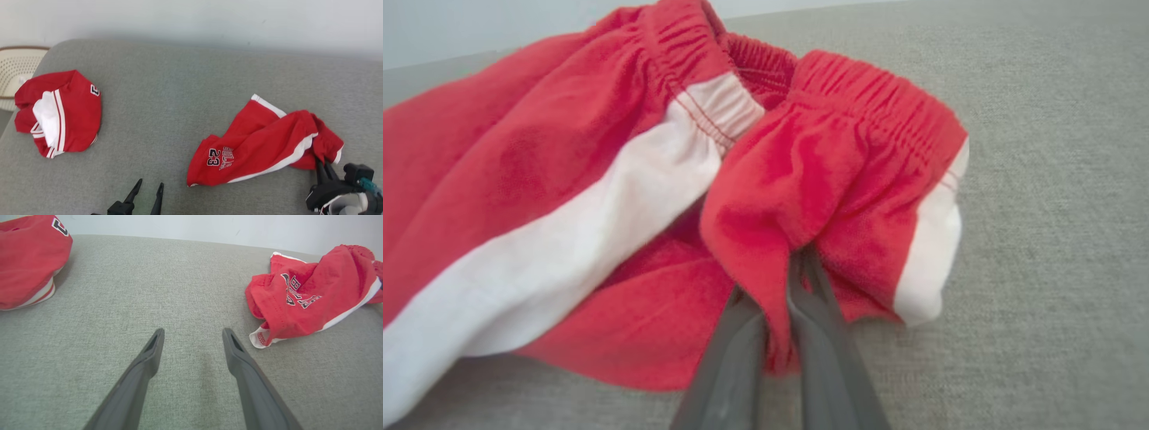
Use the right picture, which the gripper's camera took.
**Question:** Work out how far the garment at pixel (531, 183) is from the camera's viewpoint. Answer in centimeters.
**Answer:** Around 9.5 cm.

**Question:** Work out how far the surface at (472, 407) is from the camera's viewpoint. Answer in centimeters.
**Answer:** Around 11.2 cm.

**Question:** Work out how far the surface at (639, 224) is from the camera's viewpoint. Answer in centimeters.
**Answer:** Around 9.8 cm.

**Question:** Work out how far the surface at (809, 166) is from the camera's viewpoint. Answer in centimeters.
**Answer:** Around 9.0 cm.

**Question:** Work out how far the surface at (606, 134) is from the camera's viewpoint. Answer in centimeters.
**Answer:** Around 10.1 cm.

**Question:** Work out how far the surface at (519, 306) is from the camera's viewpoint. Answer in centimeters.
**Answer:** Around 8.9 cm.

